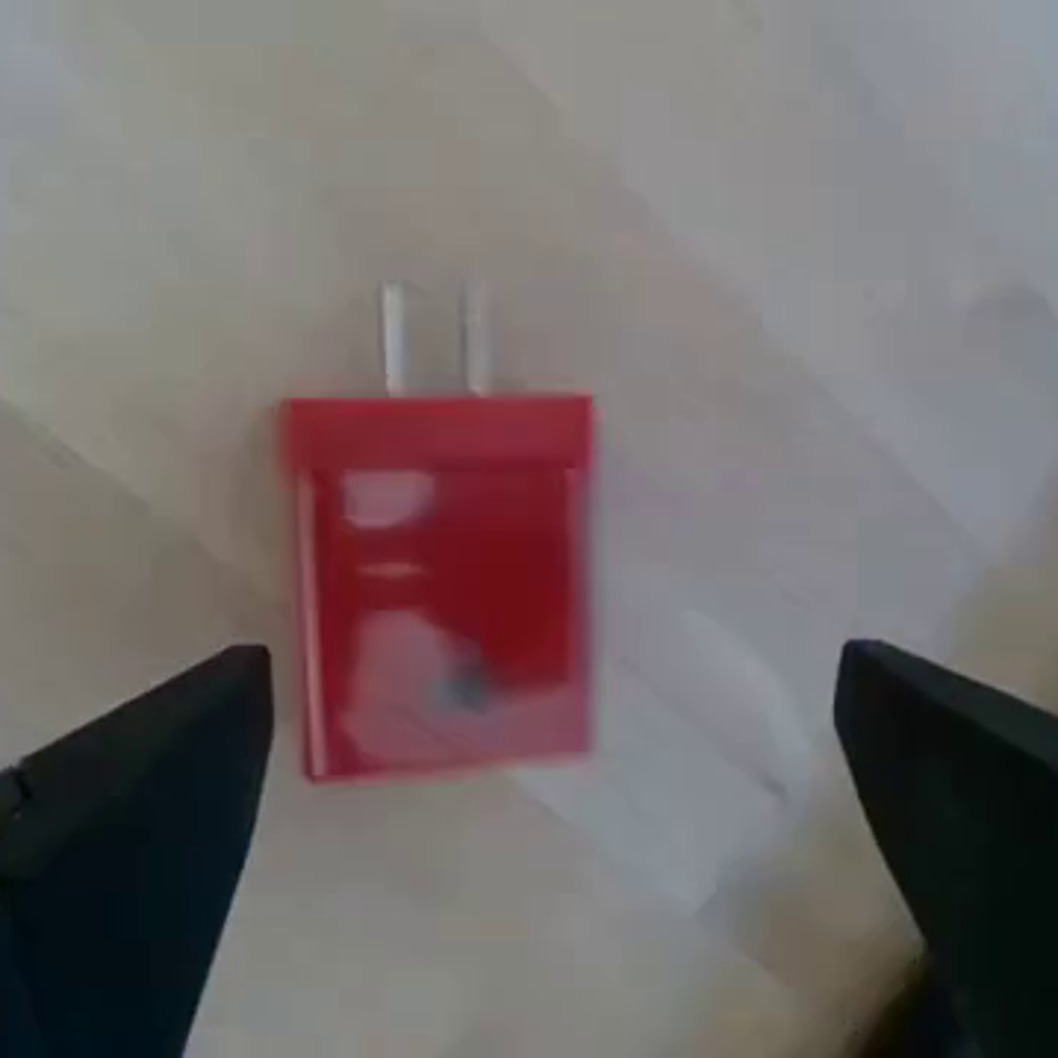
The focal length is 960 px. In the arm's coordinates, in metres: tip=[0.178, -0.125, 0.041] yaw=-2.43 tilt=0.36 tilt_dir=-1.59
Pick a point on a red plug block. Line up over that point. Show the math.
Red plug block: pixel (443, 481)
Spot straight below the gripper: (454, 602)
Gap right in the picture ≈ -0.004 m
Gap up in the picture ≈ 0.022 m
Picture right, in the arm's axes = (cos(yaw), sin(yaw)) = (cos(-2.43), sin(-2.43)) = (-0.757, -0.653)
Picture up, in the arm's axes = (-sin(yaw), cos(yaw)) = (0.653, -0.757)
Move = gap right * picture right + gap up * picture up = -0.004 * (-0.757, -0.653) + 0.022 * (0.653, -0.757) = (0.017, -0.014) m
New position = tip + move = (0.178, -0.125) + (0.017, -0.014) = (0.195, -0.139) m
Length of the move = sqrt(0.017^2 + (-0.014)^2) = 0.022 m
Lined up already (within 0.02 m)? 0.022 >= 0.02, so no
